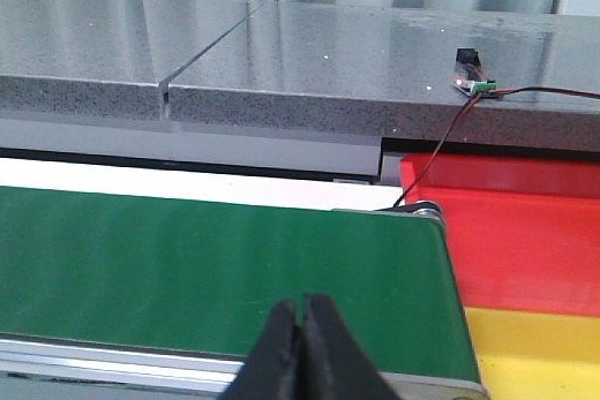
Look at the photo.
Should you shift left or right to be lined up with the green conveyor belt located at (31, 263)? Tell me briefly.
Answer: Left.
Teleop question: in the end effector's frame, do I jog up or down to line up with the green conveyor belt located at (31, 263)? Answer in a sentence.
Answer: It's down in the gripper's frame.
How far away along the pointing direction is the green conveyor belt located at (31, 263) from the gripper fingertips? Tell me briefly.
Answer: About 7.6 inches.
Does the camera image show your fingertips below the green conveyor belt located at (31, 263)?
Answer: Yes.
